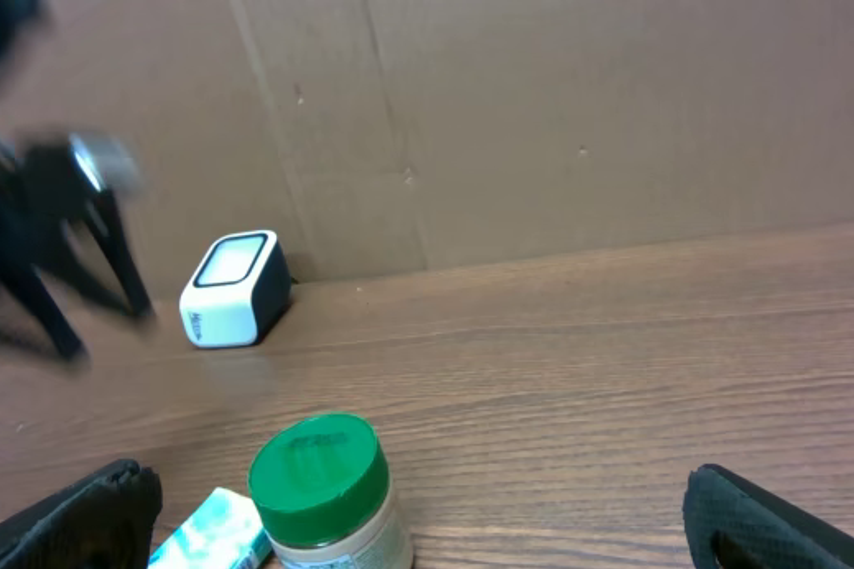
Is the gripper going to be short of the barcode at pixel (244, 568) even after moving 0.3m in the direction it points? no
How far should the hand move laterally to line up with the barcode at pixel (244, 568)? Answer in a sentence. The lateral shift required before the jaws line up with the barcode at pixel (244, 568) is 0.102m left.
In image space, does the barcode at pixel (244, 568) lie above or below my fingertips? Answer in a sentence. In the camera image, the barcode at pixel (244, 568) is below the fingertips.
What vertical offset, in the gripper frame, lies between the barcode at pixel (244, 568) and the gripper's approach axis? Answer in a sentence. The vertical component of the barcode at pixel (244, 568)'s offset from the gripper axis, in the wrist image, is 0.184m down.
